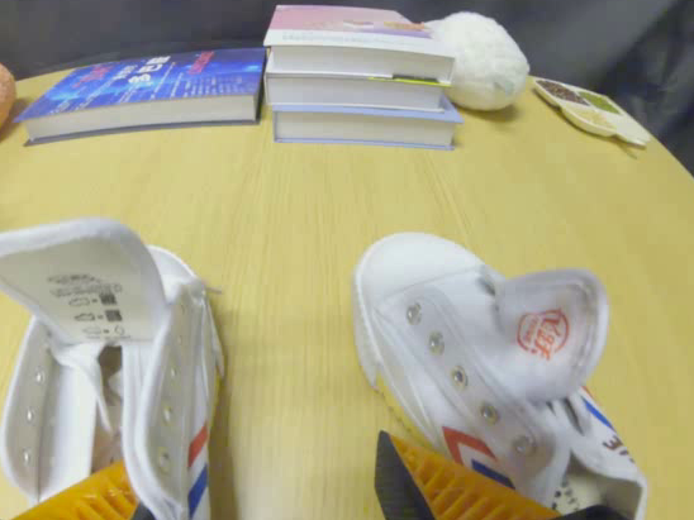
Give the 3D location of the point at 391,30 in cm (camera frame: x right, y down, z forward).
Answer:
(5.4, -26.7, 36.2)

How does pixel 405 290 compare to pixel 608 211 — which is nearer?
pixel 405 290

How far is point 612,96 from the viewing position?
667mm

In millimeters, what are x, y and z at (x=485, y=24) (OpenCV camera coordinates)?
(159, -292, 362)

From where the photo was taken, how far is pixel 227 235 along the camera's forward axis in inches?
10.45

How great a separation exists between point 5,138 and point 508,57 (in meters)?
0.58

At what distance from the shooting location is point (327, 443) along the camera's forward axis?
0.17 meters

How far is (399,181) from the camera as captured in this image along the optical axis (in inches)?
13.00

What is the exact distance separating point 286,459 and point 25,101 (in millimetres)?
630

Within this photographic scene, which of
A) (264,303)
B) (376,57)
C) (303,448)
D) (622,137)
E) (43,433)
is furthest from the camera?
(622,137)

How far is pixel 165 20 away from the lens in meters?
0.55

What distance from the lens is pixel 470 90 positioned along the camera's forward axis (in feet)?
1.30

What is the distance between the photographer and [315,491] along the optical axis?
15.2 cm

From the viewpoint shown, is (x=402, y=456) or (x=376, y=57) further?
(x=376, y=57)

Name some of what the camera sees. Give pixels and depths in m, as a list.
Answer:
- stacked pale-covered books (359, 74): 0.324 m
- round pale-wood worktop (294, 200): 0.299 m

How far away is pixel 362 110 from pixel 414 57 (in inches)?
2.89

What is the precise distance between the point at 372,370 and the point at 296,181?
19.0 centimetres

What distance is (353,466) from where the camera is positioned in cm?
16.3
